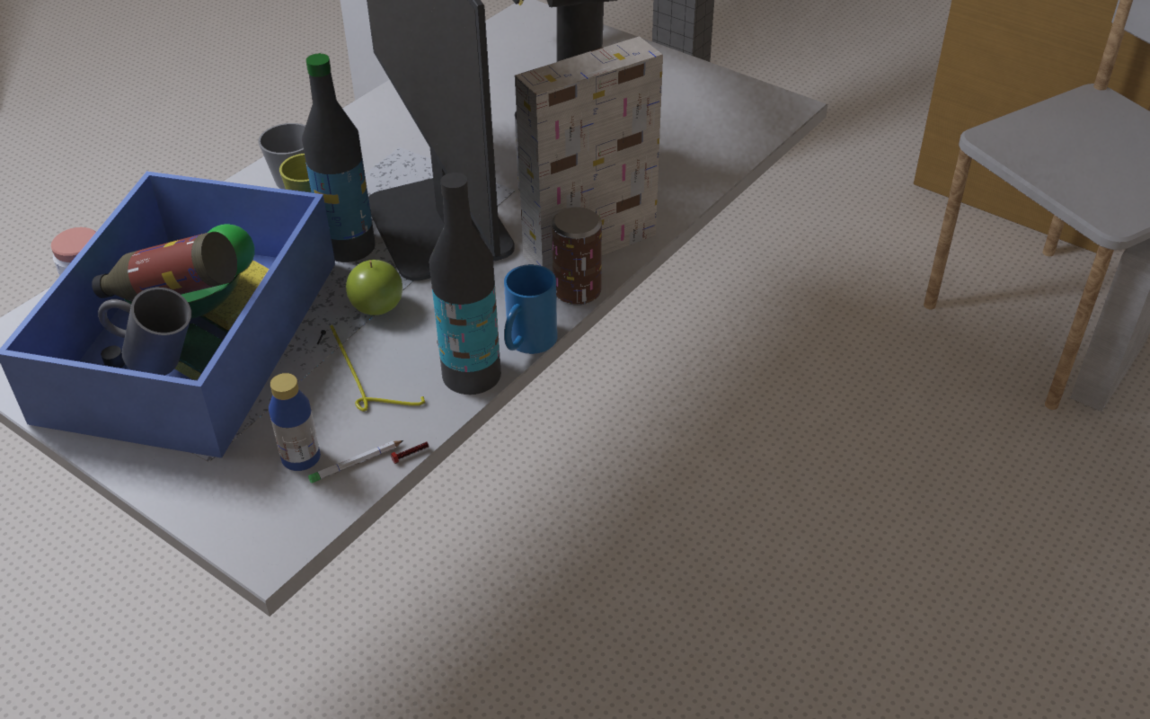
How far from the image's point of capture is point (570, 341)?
5.548 ft

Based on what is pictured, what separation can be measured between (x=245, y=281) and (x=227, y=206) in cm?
11.7

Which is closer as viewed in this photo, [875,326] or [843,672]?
[843,672]

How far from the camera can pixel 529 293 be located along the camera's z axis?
1661 mm

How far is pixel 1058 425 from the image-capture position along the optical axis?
2649 mm

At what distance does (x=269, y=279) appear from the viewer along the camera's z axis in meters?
1.577

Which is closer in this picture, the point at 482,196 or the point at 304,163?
the point at 482,196

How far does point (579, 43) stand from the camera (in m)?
1.776

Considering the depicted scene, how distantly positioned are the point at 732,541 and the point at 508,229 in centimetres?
89.4

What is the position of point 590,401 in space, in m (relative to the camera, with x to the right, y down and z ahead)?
(0.034, 0.090, 2.716)

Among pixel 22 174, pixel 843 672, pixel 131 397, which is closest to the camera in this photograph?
pixel 131 397

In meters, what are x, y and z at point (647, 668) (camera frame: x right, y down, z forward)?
(0.128, 0.545, 2.229)

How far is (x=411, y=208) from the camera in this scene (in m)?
1.864

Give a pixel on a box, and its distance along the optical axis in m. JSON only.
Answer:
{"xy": [590, 144], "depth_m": 1.657}

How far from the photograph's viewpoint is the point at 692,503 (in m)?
2.504

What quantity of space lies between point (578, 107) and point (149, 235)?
0.638 meters

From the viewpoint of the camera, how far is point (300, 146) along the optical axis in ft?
6.355

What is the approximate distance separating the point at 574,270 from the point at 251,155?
1996 mm
